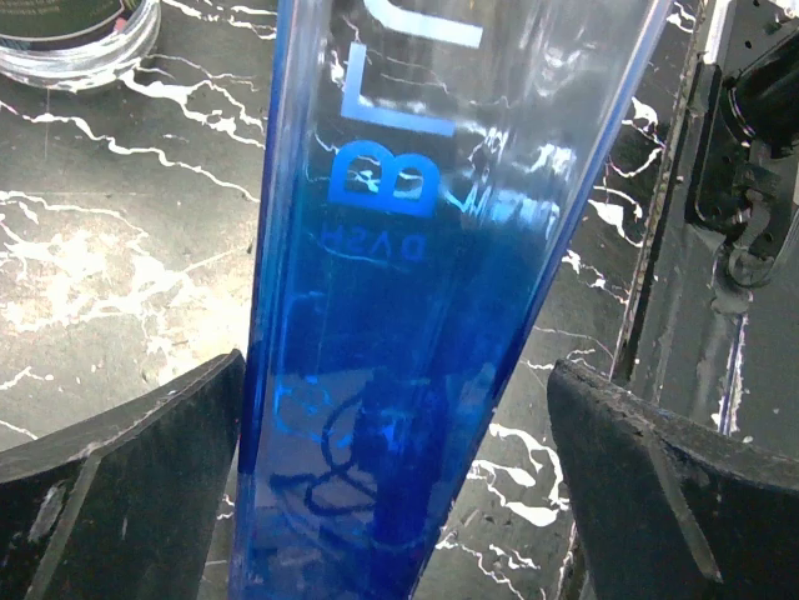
The distance from the fingertips to the bottle seen at <64, 44> is 21.3 cm.
